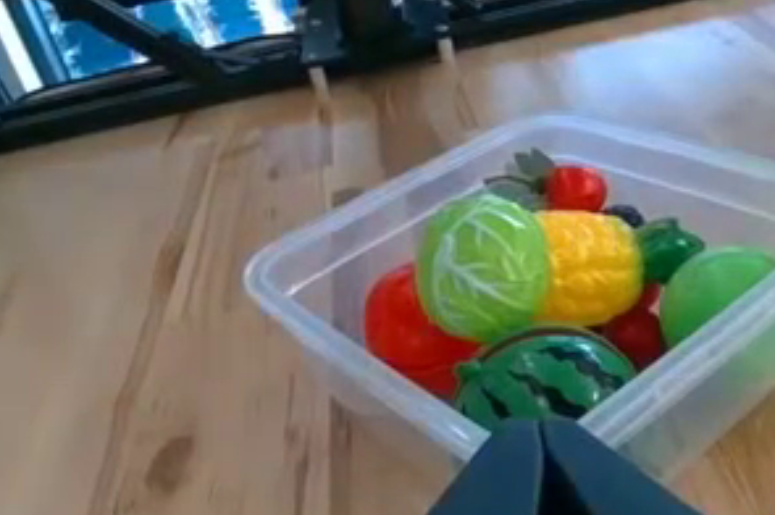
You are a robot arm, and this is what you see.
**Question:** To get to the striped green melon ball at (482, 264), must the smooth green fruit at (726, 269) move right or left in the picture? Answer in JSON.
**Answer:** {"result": "left"}

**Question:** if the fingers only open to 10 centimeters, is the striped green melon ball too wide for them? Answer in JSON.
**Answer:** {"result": false}

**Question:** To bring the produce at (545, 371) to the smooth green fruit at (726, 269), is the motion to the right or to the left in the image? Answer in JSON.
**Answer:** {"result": "right"}

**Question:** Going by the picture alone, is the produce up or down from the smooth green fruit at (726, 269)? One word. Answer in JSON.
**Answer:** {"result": "down"}

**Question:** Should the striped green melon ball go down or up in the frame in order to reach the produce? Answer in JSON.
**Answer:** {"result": "down"}

